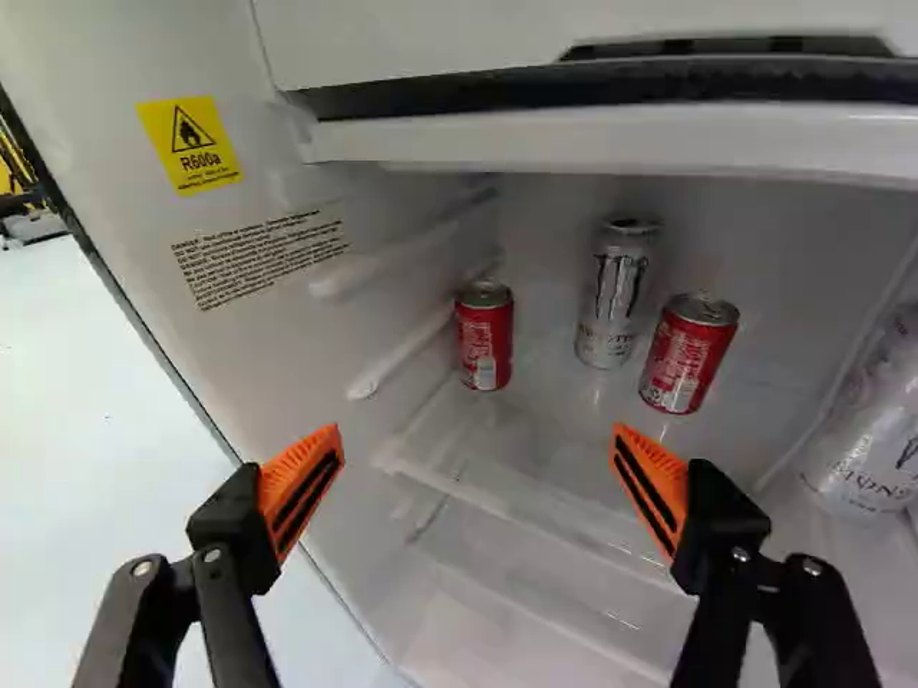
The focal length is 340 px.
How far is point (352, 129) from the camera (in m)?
0.156
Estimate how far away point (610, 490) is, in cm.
44.0
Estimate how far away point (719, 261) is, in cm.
33.6
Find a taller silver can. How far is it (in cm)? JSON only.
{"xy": [616, 295], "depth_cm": 33.0}
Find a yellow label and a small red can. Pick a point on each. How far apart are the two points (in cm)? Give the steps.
Yellow label: at (192, 142), depth ≈ 13.6 cm
Small red can: at (486, 336), depth ≈ 32.1 cm
Difference across the image ≈ 14.2 cm
Depth difference = 32.1 - 13.6 = 18.5 cm
Total distance = √(difference across the image² + depth difference²) = √(14.2² + 18.5²) = 23.3 cm
